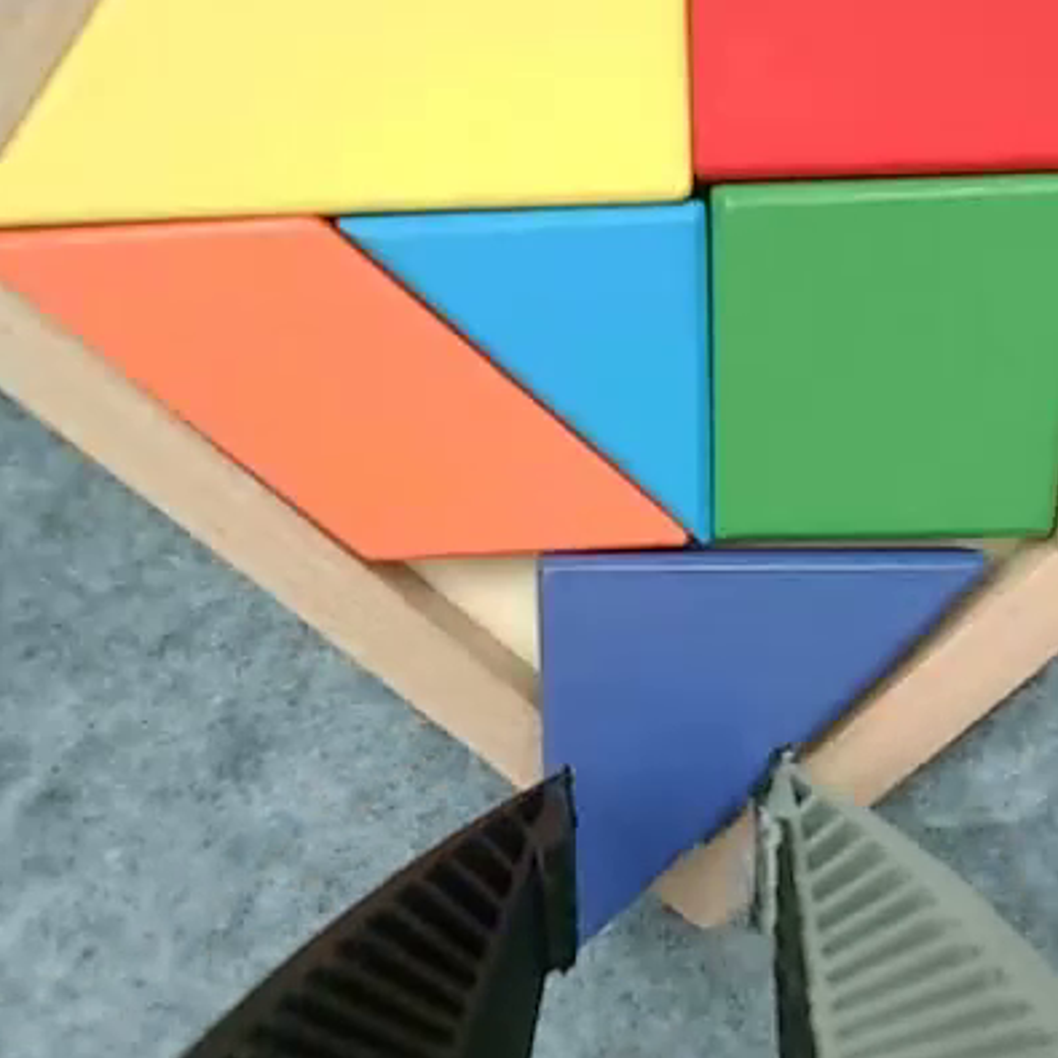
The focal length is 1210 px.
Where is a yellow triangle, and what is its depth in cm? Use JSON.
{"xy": [346, 100], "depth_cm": 10.8}
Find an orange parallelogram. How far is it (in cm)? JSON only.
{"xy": [320, 384], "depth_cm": 11.9}
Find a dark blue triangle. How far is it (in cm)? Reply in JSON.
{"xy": [708, 673], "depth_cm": 13.2}
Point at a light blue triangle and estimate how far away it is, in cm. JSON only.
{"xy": [558, 328], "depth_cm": 11.6}
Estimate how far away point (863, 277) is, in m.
0.113
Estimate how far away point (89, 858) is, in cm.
15.7
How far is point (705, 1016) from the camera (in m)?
0.165
